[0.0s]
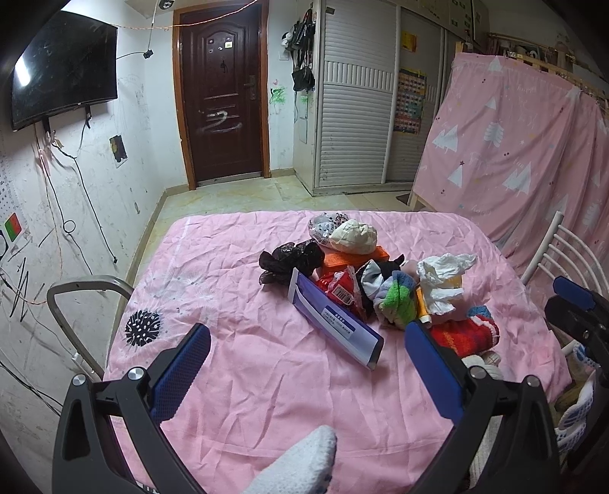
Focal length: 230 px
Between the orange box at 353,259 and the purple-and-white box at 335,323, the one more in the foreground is the purple-and-white box.
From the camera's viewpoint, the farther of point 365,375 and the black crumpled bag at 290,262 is the black crumpled bag at 290,262.
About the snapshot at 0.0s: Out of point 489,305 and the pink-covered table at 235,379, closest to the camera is the pink-covered table at 235,379.
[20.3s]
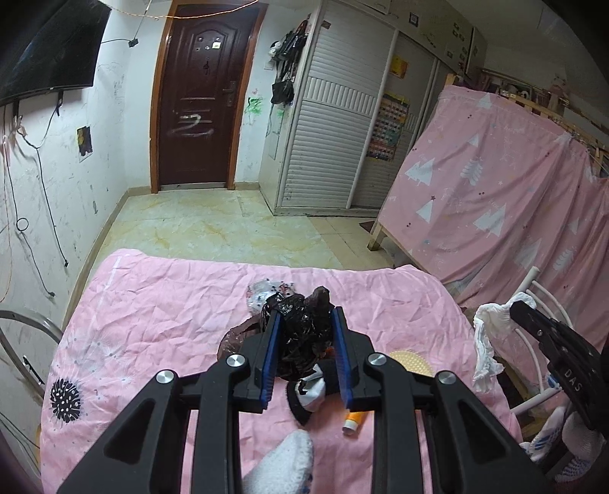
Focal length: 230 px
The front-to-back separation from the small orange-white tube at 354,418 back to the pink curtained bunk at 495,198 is 82.1 cm.
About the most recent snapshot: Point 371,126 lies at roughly 177.6 cm from the camera.
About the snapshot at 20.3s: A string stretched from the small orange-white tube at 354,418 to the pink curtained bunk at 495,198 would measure 142.9 cm.
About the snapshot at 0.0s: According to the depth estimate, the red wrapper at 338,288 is 20.3 cm from the camera.
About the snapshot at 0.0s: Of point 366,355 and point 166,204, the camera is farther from point 166,204.
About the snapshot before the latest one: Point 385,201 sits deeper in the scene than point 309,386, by 190.0 cm.
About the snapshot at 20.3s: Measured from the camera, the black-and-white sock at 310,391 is 17.8 cm away.
